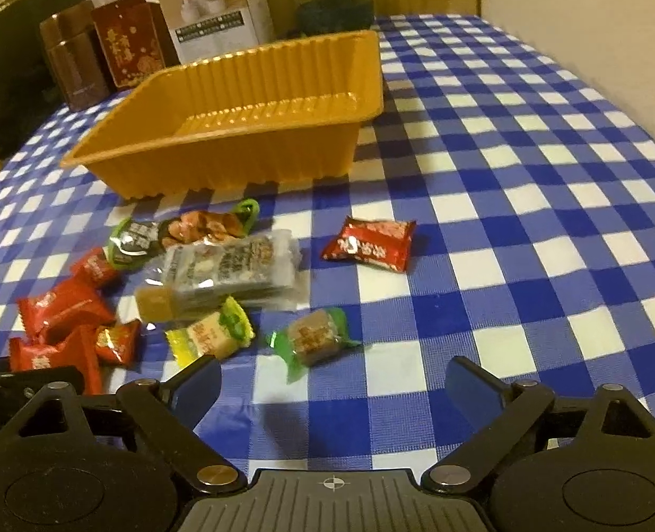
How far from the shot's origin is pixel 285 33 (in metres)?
0.630

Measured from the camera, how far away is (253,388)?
0.613ft

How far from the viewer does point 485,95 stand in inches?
14.49

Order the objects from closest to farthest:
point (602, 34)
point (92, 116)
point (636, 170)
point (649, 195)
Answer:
point (649, 195), point (636, 170), point (602, 34), point (92, 116)

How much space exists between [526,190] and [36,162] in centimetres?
62.6

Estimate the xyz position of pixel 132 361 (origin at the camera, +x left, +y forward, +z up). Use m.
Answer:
(0.113, 0.206, -0.055)

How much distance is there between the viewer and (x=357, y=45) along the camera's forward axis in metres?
0.366

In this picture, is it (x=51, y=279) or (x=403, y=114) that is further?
(x=403, y=114)

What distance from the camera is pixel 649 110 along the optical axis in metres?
0.279

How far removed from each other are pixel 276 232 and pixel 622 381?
0.209 m

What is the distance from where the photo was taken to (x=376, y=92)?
251 mm

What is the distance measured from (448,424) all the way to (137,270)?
0.228 m

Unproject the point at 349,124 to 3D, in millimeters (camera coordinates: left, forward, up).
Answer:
(-14, 250, 93)

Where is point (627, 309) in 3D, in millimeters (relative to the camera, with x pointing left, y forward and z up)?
(-169, 176, -25)

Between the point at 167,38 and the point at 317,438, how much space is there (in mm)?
662

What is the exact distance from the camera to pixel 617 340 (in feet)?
0.544

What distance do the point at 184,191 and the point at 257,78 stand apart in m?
0.170

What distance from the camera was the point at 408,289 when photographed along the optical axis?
215mm

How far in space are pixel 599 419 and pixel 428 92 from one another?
39.1 centimetres

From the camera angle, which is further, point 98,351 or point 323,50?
point 323,50

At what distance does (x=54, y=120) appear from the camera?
1.922 feet

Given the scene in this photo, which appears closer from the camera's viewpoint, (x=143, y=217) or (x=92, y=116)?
(x=143, y=217)

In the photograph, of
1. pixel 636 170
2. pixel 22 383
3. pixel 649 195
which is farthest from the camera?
pixel 636 170
